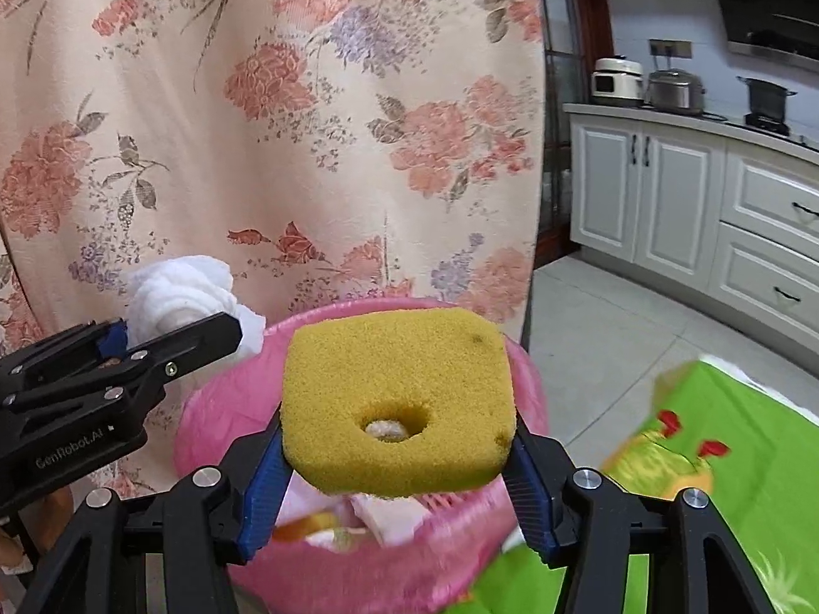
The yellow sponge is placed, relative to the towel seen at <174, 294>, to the right in this shot.
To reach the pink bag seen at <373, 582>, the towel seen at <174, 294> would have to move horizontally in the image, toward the right.
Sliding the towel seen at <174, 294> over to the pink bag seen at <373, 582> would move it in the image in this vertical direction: down.
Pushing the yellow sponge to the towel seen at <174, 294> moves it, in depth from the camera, farther
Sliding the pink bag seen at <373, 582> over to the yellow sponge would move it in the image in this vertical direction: up.
